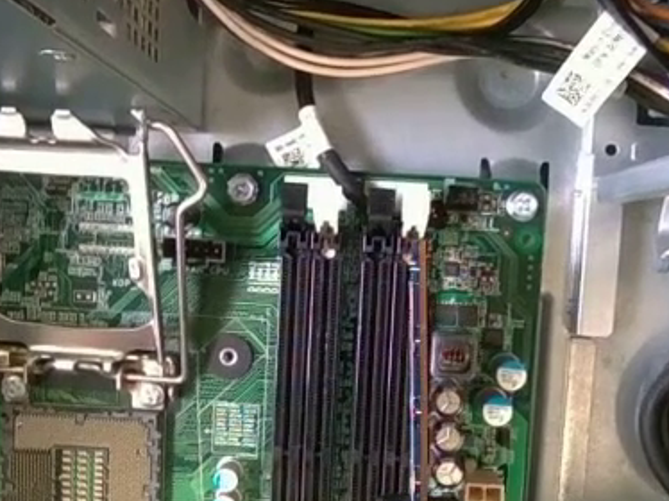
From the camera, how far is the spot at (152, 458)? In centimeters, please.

Around 18.5 centimeters.

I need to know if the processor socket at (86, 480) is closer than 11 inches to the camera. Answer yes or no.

Yes.

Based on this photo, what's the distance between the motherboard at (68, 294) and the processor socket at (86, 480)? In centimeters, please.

Around 5.0 centimeters.

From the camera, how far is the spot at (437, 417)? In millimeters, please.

Around 178 millimeters.

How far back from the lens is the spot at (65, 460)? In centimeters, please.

Around 18.7 centimeters.

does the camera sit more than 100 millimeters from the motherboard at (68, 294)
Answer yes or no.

Yes.

